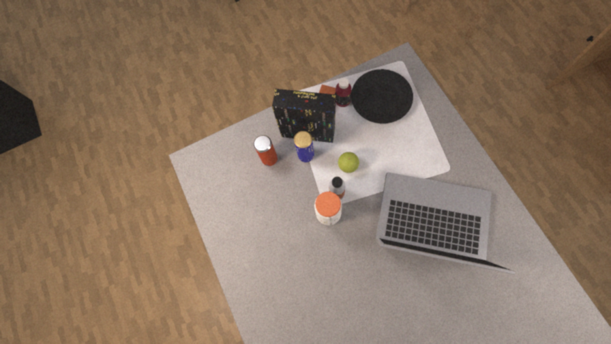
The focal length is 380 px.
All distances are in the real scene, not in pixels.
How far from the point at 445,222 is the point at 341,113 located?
47.0 cm

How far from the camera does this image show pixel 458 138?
1.214 meters

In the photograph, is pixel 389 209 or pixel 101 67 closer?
pixel 389 209

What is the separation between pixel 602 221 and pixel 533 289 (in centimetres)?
105.7

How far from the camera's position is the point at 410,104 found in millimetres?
1241

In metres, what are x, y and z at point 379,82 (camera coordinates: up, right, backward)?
(0.300, 0.249, -1.290)

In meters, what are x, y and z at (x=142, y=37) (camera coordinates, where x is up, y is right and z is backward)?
(0.809, -0.986, -2.312)

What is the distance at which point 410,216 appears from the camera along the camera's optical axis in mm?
1135

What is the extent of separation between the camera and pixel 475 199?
1.137m

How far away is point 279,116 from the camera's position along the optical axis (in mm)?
1107

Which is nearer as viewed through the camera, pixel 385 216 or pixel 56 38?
pixel 385 216

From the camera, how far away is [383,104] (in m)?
1.264

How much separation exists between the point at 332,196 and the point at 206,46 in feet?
5.233

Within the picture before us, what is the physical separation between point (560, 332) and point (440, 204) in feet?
1.477

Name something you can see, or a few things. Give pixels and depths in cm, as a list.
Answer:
- can [265, 150]: 110.5 cm
- plate [382, 96]: 127.3 cm
- box [305, 114]: 107.0 cm
- bottle [343, 93]: 119.4 cm

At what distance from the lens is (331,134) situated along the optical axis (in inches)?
46.15

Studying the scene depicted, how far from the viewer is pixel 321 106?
1.046 metres

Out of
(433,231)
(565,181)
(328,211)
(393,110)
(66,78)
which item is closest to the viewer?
(328,211)
